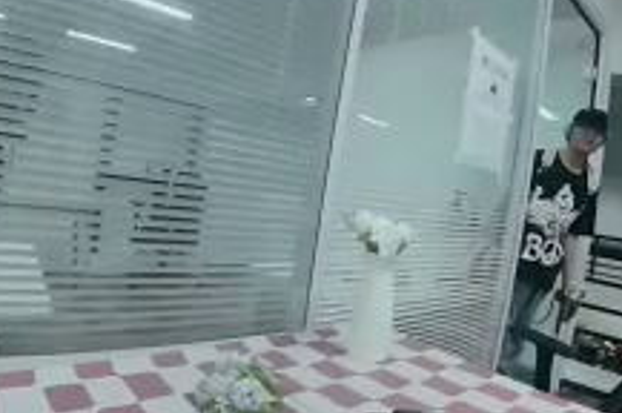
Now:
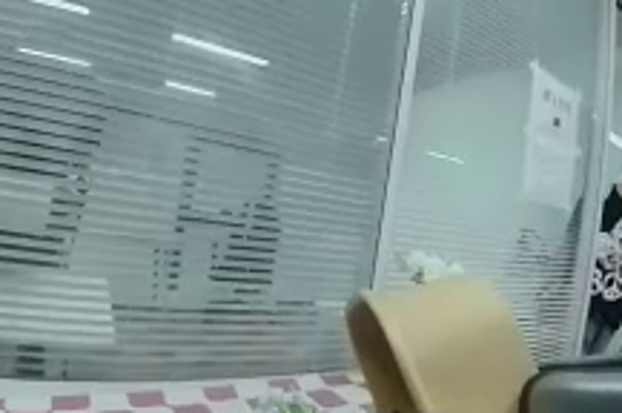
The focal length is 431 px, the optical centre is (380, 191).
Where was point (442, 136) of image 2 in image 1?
[377, 99]
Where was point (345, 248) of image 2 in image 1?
[286, 207]
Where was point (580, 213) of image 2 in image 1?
[511, 178]
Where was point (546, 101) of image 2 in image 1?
[484, 68]
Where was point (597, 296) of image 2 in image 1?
[533, 261]
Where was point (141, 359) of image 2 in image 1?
[76, 329]
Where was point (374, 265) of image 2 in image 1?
[317, 224]
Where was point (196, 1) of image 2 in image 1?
out of view
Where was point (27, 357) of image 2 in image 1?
out of view
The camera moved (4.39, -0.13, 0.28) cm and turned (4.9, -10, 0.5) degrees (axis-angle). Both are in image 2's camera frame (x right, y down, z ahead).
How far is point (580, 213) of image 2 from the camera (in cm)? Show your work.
Same point in image 1: (511, 178)
Lens distortion: too large to triangulate
Estimated depth: about 161.9 cm
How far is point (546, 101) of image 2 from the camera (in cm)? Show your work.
Same point in image 1: (484, 68)
Lens distortion: too large to triangulate
Estimated depth: about 144.7 cm
